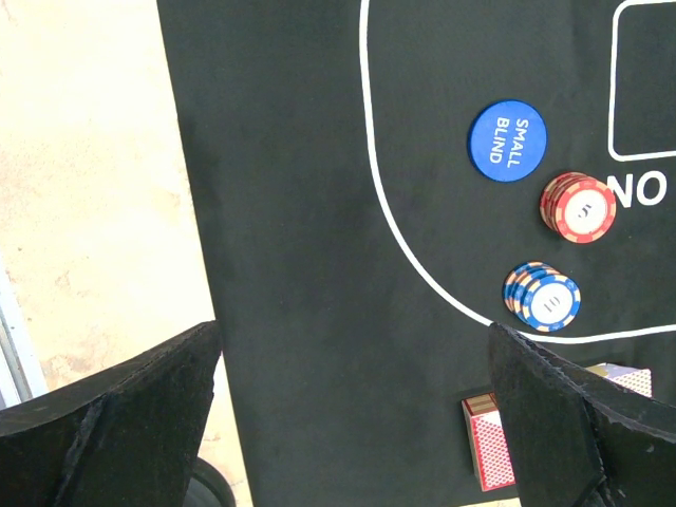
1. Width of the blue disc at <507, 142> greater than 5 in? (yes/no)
no
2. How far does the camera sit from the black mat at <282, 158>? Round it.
11 in
